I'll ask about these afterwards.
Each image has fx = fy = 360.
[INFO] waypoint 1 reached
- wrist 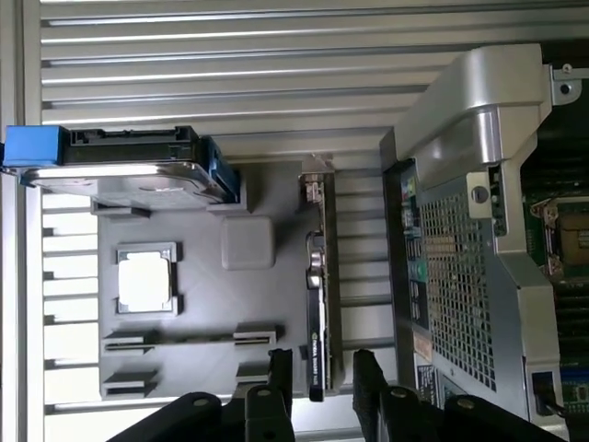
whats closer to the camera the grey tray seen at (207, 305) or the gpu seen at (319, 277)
the gpu

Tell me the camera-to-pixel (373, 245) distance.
33.9 centimeters

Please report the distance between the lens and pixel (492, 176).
18.8 centimeters

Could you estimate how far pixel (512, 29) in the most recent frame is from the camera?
35.6 centimeters

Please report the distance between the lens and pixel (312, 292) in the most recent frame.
25.5 centimeters

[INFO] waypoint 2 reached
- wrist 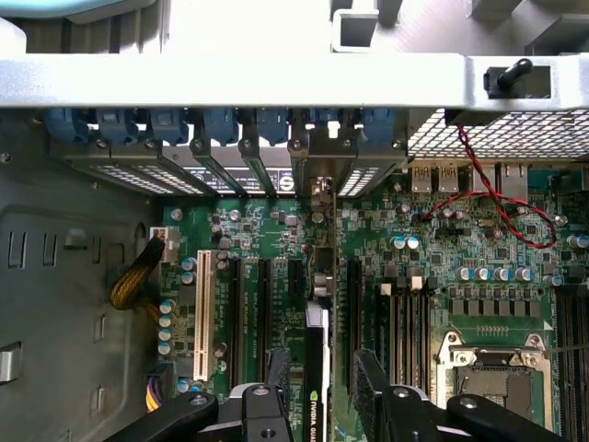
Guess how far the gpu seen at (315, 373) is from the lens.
16.6 centimeters

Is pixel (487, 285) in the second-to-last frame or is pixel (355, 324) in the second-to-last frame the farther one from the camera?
pixel (355, 324) in the second-to-last frame

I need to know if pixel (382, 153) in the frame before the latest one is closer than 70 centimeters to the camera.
yes

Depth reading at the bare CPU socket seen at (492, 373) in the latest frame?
24.3 centimeters

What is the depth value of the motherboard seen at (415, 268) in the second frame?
24.8 centimeters

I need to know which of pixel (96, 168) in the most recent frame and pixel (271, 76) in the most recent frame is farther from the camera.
pixel (96, 168) in the most recent frame

